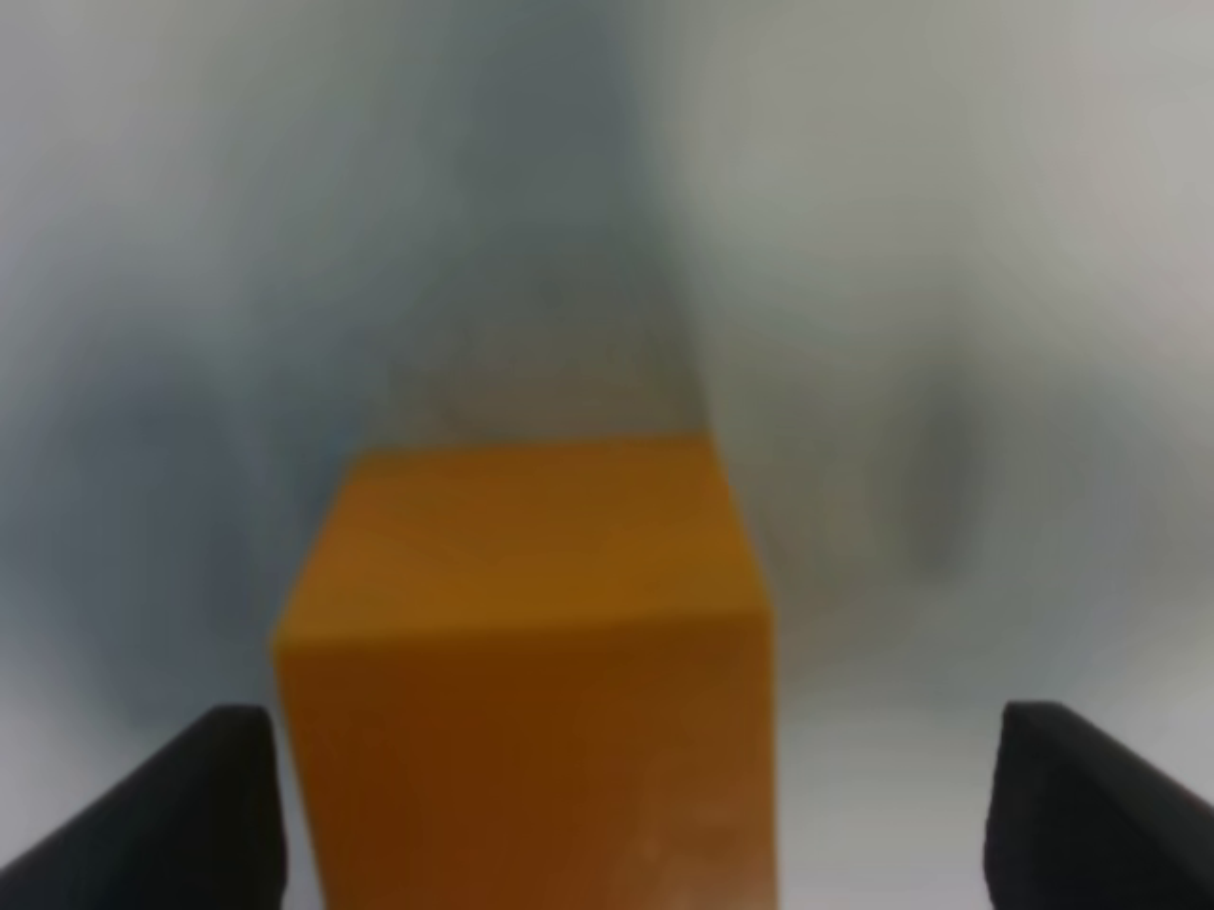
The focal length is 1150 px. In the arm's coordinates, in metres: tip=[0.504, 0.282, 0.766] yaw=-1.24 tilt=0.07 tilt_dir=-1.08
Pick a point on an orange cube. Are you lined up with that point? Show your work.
Orange cube: pixel (533, 664)
Where the gripper would land: (649, 742)
Offset right in the picture ≈ -0.012 m
Offset up in the picture ≈ 0.020 m
Picture right, in the arm's axes = (cos(yaw), sin(yaw)) = (cos(-1.24), sin(-1.24)) = (0.325, -0.946)
Picture up, in the arm's axes = (-sin(yaw), cos(yaw)) = (0.946, 0.325)
Move = offset right × picture right + offset up × picture up = -0.012 × (0.325, -0.946) + 0.020 × (0.946, 0.325) = (0.015, 0.018) m
Target = tip + move = (0.504, 0.282) + (0.015, 0.018) = (0.519, 0.300) m
Length of the move = √(0.015² + 0.018²) = 0.023 m
Lined up (within 0.02 m)? 0.023 ≥ 0.02, so no
